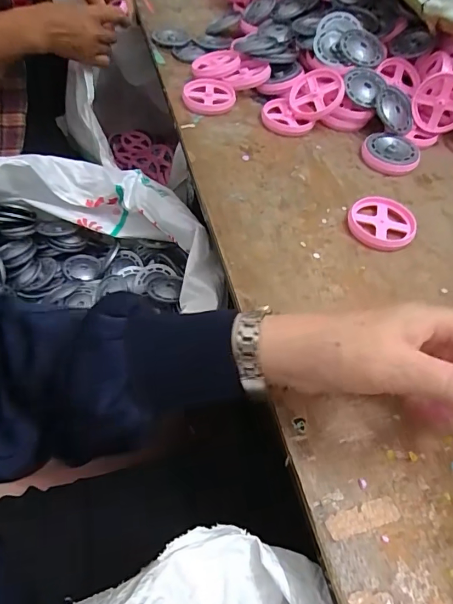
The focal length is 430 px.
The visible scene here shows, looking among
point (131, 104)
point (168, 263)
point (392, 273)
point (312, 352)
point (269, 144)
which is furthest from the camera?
point (131, 104)

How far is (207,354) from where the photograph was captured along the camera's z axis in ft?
0.917

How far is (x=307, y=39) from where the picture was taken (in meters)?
0.580

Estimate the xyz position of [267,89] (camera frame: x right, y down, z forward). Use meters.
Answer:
(0.053, -0.272, 0.554)

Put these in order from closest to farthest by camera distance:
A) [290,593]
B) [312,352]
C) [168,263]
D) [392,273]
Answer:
[312,352] → [290,593] → [392,273] → [168,263]

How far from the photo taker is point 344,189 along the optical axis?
0.468m

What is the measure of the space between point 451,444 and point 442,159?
36.3 cm

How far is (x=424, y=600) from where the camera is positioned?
24.6 cm

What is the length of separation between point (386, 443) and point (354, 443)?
23 millimetres

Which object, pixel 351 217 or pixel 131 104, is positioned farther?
pixel 131 104

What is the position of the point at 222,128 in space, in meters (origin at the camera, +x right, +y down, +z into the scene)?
(-0.004, -0.207, 0.514)

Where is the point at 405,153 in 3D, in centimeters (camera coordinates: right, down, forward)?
(20.3, -16.8, 49.0)

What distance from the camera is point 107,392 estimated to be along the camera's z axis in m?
0.271

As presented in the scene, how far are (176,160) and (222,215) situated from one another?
324 millimetres

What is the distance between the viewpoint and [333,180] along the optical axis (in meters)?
0.474

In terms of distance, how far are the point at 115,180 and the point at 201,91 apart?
0.524 feet

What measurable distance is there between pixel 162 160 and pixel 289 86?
16.33 inches

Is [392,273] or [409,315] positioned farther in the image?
[392,273]

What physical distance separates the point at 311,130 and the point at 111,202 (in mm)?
291

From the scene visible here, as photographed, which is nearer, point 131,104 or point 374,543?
point 374,543

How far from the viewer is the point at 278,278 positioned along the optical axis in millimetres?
381

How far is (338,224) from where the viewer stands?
0.431 metres

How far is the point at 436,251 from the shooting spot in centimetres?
41.5
